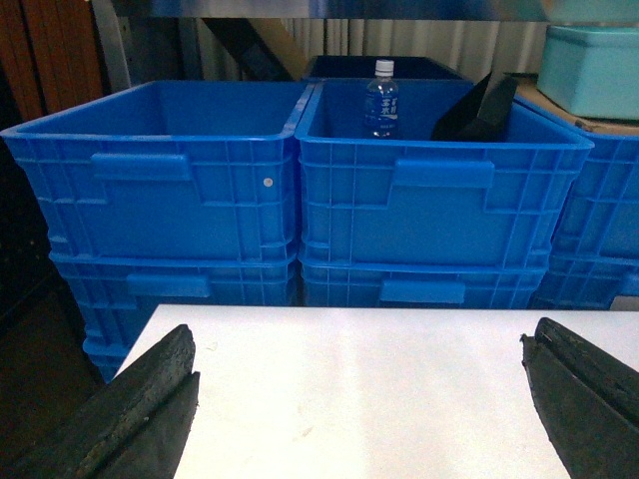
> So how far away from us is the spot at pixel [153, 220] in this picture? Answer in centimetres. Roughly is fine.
47
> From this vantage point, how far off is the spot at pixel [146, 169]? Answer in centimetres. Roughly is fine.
42
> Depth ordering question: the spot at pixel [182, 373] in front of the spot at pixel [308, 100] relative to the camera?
yes
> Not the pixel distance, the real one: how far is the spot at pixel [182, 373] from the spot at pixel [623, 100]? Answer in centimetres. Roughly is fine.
62
